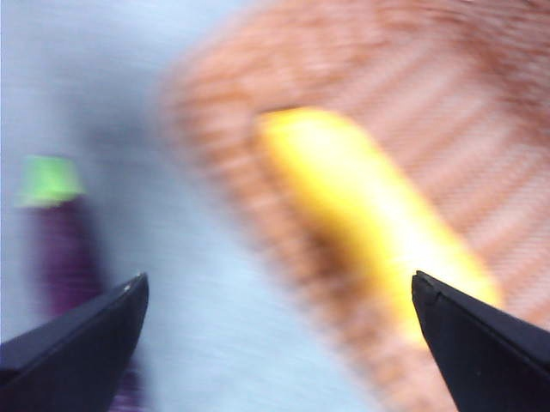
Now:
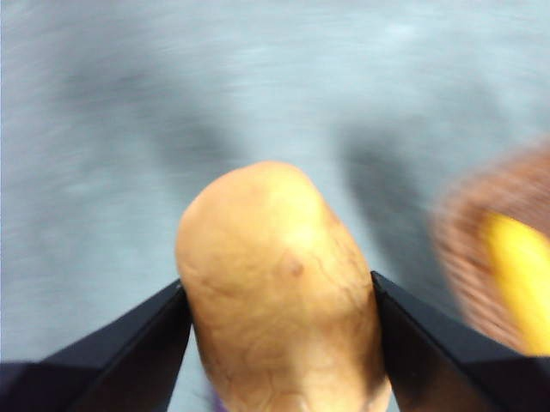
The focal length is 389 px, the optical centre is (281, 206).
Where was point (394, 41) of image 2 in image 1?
out of view
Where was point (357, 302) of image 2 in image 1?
moved
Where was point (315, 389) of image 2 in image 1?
out of view
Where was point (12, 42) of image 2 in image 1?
out of view
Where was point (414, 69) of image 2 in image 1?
out of view
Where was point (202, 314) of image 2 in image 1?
moved
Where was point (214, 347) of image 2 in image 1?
moved
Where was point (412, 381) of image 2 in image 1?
on the gripper
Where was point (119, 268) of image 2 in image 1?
out of view
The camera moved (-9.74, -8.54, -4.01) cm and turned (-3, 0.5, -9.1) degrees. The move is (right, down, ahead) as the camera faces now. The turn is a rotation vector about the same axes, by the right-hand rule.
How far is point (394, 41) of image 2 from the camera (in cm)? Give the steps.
Same point in image 1: out of view, so can't triangulate
Depth ≈ 38.6 cm
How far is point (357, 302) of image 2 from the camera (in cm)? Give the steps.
Same point in image 1: it moved, so can't triangulate
Depth ≈ 10.4 cm
